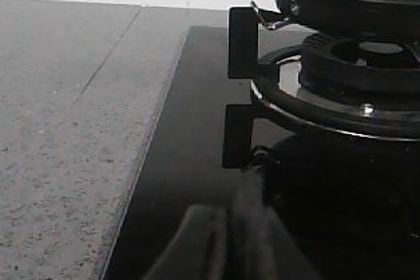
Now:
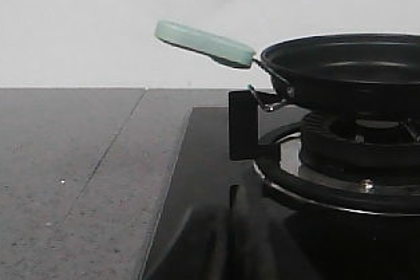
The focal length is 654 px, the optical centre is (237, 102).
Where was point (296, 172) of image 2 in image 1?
[295, 93]
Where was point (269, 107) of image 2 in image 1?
[271, 26]
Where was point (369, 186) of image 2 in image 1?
[369, 110]
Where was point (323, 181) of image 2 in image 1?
[322, 103]
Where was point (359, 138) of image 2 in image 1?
[361, 62]
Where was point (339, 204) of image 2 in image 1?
[337, 126]
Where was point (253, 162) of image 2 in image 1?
[251, 82]
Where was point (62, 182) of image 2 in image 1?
[54, 93]
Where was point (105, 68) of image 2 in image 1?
out of view
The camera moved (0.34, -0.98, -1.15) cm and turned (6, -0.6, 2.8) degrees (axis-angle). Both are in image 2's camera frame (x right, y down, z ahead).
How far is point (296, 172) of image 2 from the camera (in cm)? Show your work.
In image 1: (295, 93)
Lens distortion: small
Without the rotation = (295, 93) rotated by (-6, 0.6, -2.8) degrees = (303, 159)
Shift in y = 159 - 172 = -13 px
Pixels from centre = 159 - 102 = 57 px
Depth = (focal length * move down - pixels from centre * move ahead) / shift = (654 * (-0.98) - 57 * (-1.15)) / (-13) = (-640.92 - (-65.55)) / (-13) = -575.37 / (-13) = 44.3 cm
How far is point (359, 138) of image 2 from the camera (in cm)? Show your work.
In image 1: (361, 62)
Lens distortion: small
Without the rotation = (361, 62) rotated by (-6, 0.6, -2.8) degrees = (368, 124)
Shift in y = 124 - 138 = -14 px
Pixels from centre = 124 - 102 = 22 px
Depth = (focal length * move down - pixels from centre * move ahead) / shift = (654 * (-0.98) - 22 * (-1.15)) / (-14) = (-640.92 - (-25.3)) / (-14) = -615.62 / (-14) = 44.0 cm
